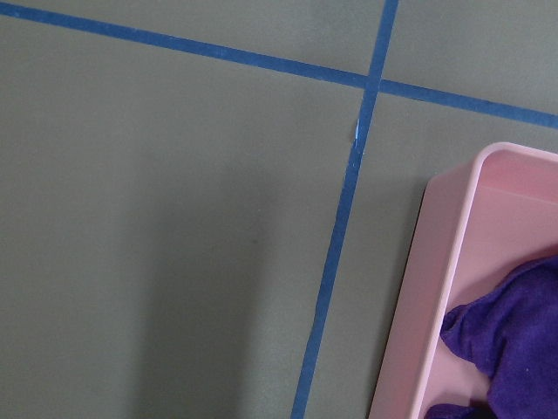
Estimate how far from the lens pixel (248, 287) is. Answer in cm.
~31.5 centimetres
Please verify whether the lens is less than 20 centimetres from pixel (237, 85). Answer yes or no.
no
In the actual world, pixel (248, 287) is how far from pixel (237, 85), in cm?
~15.7 centimetres
What's the distance to pixel (310, 280) from the camera position, in cm?
~31.3 centimetres
